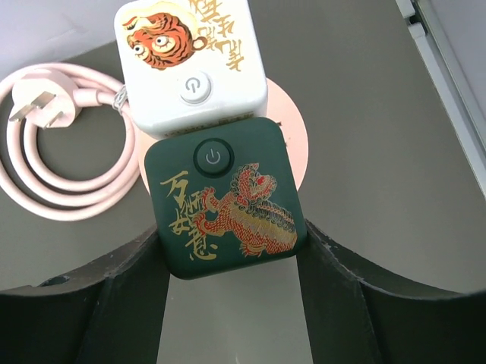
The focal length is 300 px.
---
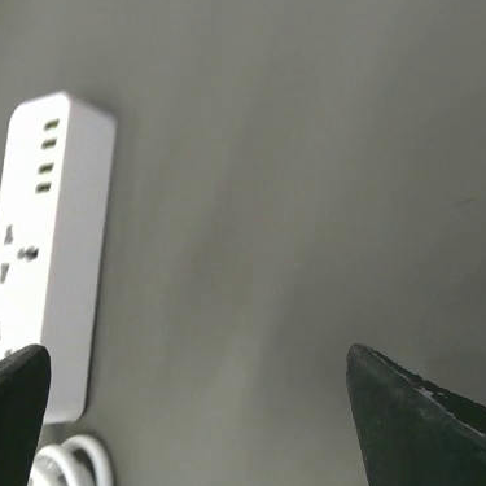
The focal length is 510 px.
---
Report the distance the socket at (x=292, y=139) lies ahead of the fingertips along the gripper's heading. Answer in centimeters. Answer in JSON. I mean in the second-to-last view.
{"answer_cm": 5.1}
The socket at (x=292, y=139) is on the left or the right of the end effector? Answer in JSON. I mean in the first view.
{"answer": "right"}
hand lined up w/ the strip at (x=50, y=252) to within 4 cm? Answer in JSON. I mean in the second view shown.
{"answer": false}
